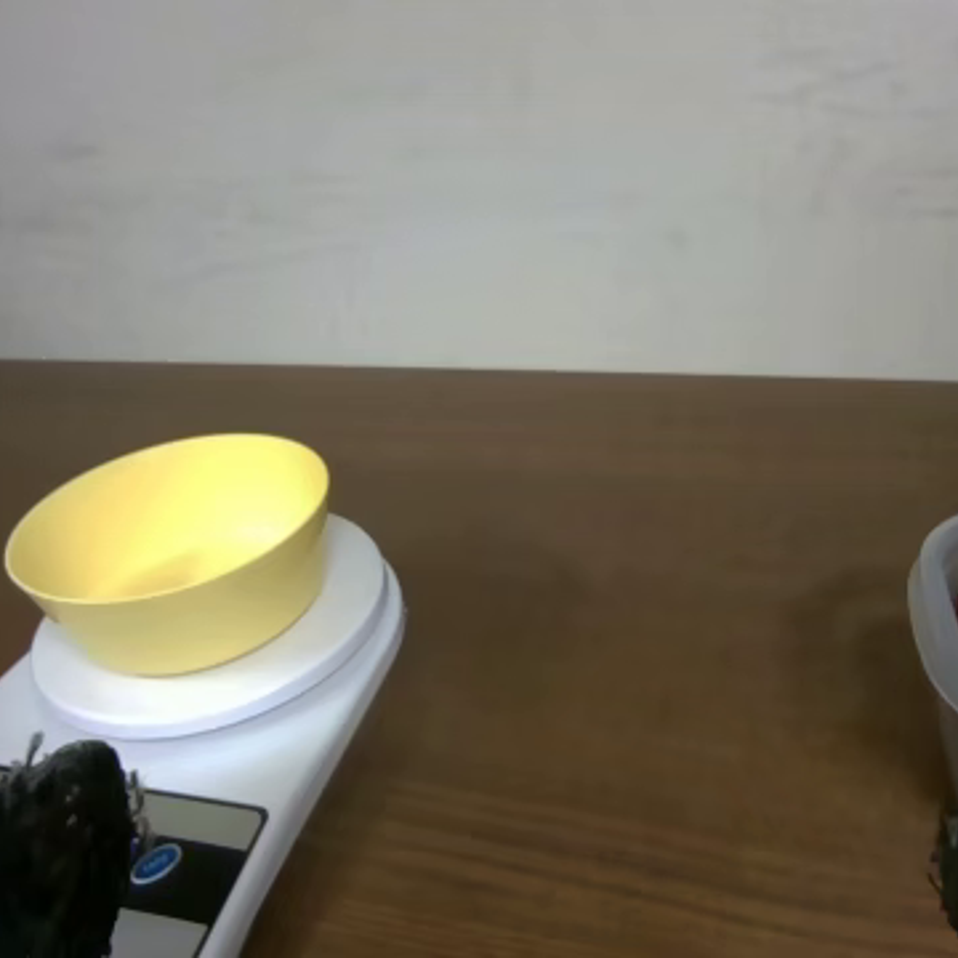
**Side offset from my fingertips to the pale yellow bowl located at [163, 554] in cm? Round it.**
Measured left/right from the fingertips, the pale yellow bowl sits 17 cm to the left.

**What lateral offset do the fingertips have to make up to be aligned with the white scale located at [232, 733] in cm? Round it.**
The side-to-side move that centers the gripper on the white scale is 12 cm to the left.

**Along the gripper's pointing direction, would the pale yellow bowl lie beyond a 50 cm advance? Yes or no?**
no

